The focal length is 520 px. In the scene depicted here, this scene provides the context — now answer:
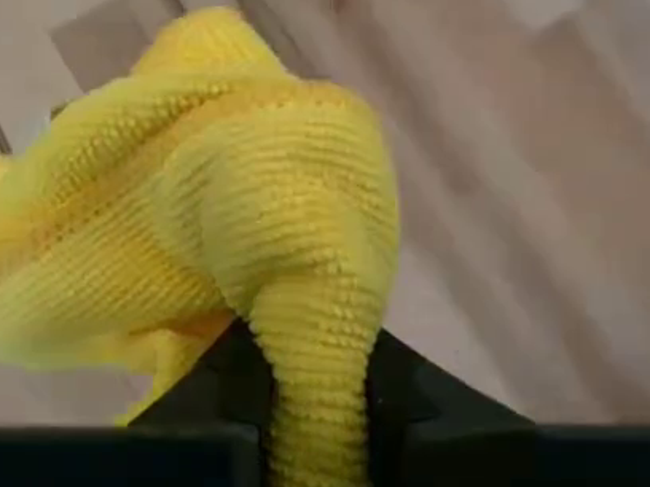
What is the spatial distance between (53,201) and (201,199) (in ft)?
0.10

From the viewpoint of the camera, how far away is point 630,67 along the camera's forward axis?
29.0 centimetres

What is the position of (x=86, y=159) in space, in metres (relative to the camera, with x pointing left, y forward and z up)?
(0.042, 0.087, 0.015)

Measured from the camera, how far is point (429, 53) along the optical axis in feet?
0.92

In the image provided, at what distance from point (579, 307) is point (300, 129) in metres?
0.23

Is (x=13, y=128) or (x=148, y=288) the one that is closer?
(x=148, y=288)

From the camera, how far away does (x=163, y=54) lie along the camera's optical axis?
0.317 feet

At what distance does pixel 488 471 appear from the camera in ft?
0.15

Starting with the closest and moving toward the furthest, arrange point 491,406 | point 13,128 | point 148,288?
point 491,406 → point 148,288 → point 13,128

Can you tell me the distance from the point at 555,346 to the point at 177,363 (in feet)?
0.69

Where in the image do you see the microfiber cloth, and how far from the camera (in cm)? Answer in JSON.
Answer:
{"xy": [191, 215], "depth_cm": 8.2}

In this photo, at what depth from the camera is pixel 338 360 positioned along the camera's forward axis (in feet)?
0.24

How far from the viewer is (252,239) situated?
7.6 cm

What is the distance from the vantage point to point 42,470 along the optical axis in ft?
0.11

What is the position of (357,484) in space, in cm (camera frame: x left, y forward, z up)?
(-0.4, 7.7, -3.5)

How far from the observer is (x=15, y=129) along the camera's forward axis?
0.808 ft

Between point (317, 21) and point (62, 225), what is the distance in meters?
0.22

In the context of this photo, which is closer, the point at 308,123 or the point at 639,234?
the point at 308,123
